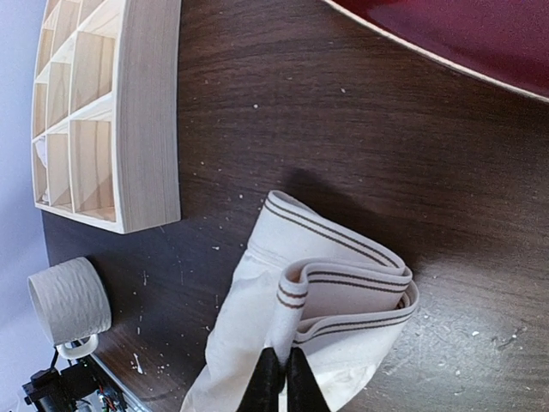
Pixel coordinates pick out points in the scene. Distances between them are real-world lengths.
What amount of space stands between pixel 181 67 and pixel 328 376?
0.209 meters

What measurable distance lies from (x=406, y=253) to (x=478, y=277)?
0.037 meters

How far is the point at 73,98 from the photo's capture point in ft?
0.634

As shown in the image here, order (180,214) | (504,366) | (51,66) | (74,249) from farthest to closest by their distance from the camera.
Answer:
(74,249), (51,66), (180,214), (504,366)

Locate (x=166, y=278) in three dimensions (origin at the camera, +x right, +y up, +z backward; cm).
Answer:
(-9.2, -6.1, -22.4)

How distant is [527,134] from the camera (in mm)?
90

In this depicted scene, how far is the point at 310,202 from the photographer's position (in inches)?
5.84

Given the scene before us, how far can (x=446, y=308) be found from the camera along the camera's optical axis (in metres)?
0.118

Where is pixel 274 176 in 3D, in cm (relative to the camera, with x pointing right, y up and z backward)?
(-0.2, 1.5, -15.7)

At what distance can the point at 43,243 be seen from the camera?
1.503 ft

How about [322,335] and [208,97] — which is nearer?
[322,335]

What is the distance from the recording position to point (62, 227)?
36.8 centimetres

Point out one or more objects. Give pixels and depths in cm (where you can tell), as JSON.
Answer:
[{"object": "striped waistband", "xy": [344, 279]}, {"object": "mug", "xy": [69, 299], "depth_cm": 25.4}, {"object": "wooden divider tray", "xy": [145, 112], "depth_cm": 16.9}]

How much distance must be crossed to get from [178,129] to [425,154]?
0.518 ft

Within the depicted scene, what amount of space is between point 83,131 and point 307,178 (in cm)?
19.7

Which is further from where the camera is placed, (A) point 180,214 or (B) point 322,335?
(A) point 180,214

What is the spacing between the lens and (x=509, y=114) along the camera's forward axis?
0.304ft

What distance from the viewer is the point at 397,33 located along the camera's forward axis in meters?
0.109
